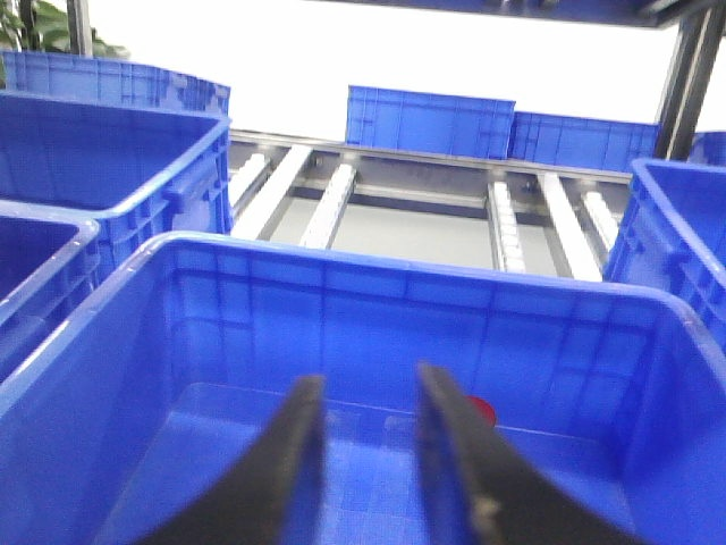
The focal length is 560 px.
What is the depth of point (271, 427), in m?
0.091
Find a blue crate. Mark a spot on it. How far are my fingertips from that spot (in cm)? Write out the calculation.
Where the fingertips would meet: pixel (373, 413), depth ≈ 11.7 cm
Blue crate: pixel (394, 119), depth ≈ 145.4 cm
Ahead = object depth - fingertip depth = 145.4 - 11.7 = 133.7 cm
Right of the fingertips ≈ 8.7 cm
Down from the fingertips ≈ -39.6 cm
Distance = √(ahead² + right² + down²) = √(133.7² + 8.7² + (-39.6)²) = 139.7 cm
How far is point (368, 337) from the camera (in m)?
0.490
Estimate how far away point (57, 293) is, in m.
0.421
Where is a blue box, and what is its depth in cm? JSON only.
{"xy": [140, 170], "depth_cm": 80.6}
